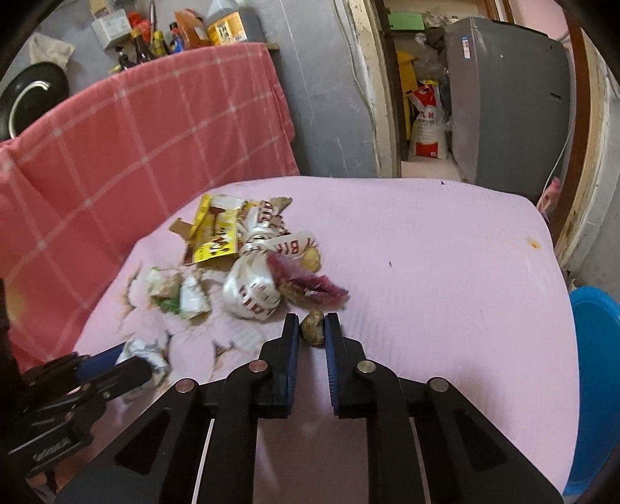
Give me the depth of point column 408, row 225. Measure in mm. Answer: Roughly 169 millimetres.
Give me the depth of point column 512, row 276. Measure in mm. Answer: Roughly 110 millimetres.
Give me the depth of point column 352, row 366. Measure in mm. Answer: Roughly 80 millimetres.
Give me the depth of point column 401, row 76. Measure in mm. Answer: Roughly 997 millimetres.
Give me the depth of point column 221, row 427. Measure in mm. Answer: Roughly 49 millimetres.
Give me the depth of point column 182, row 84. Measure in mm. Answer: Roughly 261 millimetres.
